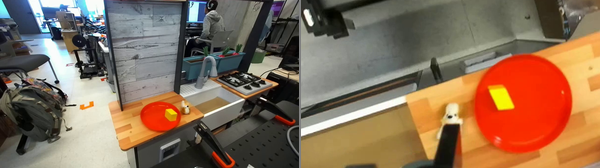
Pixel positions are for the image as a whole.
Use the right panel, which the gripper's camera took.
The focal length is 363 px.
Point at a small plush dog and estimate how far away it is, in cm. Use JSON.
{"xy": [451, 113], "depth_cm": 62.9}
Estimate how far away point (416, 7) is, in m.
1.147
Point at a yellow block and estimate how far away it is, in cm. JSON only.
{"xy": [500, 98], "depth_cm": 63.8}
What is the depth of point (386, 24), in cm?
114.4
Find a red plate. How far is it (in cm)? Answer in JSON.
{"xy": [528, 130], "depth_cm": 66.5}
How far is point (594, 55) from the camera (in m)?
0.672
